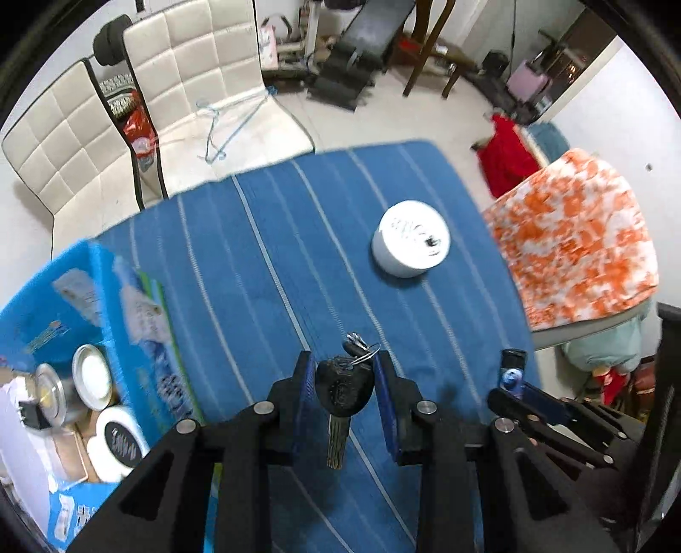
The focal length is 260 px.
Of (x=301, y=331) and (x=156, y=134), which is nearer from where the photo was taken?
(x=301, y=331)

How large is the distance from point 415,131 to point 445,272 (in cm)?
139.5

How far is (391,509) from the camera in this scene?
0.196 metres

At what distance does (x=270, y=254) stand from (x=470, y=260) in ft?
0.713

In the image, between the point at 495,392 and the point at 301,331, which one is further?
the point at 301,331

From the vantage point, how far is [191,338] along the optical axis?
0.672 ft

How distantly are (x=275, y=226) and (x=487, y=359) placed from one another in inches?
10.46

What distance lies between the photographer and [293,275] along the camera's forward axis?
0.770ft

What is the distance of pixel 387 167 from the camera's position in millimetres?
281

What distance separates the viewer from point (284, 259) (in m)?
0.236

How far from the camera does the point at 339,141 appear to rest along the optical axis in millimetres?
1167

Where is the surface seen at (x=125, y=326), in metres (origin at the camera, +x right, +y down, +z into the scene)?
(-0.134, 0.023, 0.118)

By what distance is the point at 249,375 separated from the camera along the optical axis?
20.8 centimetres

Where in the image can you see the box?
(64, 298)

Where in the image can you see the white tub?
(411,245)

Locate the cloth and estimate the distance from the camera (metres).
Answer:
[273,272], 0.232 metres

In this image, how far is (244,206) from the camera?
23.9 centimetres

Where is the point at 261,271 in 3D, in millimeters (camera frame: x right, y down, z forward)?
(-74, -16, 230)

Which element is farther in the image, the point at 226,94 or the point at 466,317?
the point at 226,94

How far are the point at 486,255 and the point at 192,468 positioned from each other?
32.6 centimetres
